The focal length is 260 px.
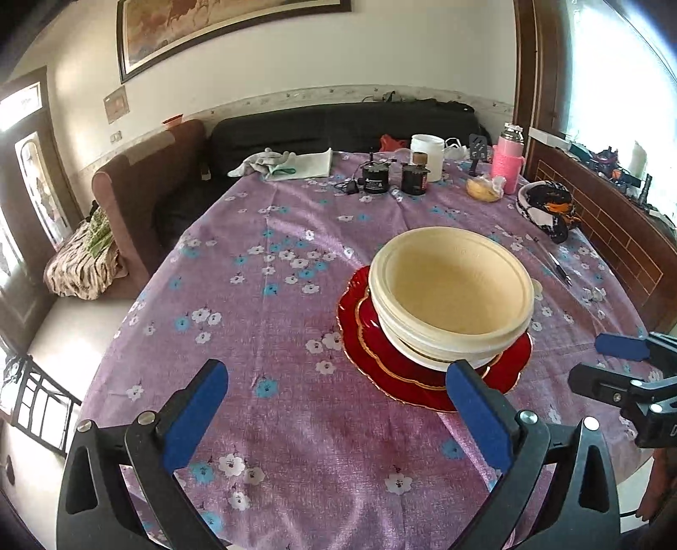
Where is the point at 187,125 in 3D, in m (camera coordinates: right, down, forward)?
(-1.039, -1.104, 1.332)

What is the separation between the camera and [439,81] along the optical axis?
4.199 ft

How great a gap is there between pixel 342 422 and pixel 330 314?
0.131 metres

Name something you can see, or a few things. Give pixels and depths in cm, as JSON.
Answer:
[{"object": "white container", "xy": [427, 150], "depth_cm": 53.2}, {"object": "cream bowls", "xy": [452, 284], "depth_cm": 24.8}, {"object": "red plates", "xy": [427, 377], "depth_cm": 20.2}, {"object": "table", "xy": [295, 444], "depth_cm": 19.5}, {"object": "folded cloth", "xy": [295, 167], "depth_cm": 68.2}, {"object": "pink bottle", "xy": [505, 163], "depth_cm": 49.3}]

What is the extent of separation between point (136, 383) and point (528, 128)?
80.51 inches

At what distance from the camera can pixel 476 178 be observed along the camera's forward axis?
55.2cm

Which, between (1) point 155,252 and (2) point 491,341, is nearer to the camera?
(2) point 491,341

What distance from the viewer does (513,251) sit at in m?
0.373

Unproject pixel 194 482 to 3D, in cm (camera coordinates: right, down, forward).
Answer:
(-12.8, 17.7, 15.6)

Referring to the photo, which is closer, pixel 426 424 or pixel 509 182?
pixel 426 424

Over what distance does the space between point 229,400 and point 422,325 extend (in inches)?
7.75

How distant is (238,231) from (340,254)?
0.212 m

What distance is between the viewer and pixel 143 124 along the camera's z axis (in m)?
1.421

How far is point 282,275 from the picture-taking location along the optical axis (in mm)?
364

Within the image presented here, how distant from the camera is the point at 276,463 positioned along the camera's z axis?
0.181m

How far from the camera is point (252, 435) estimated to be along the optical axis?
20.0 cm

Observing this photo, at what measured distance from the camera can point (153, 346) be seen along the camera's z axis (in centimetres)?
27.0

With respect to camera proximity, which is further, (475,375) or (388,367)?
(388,367)
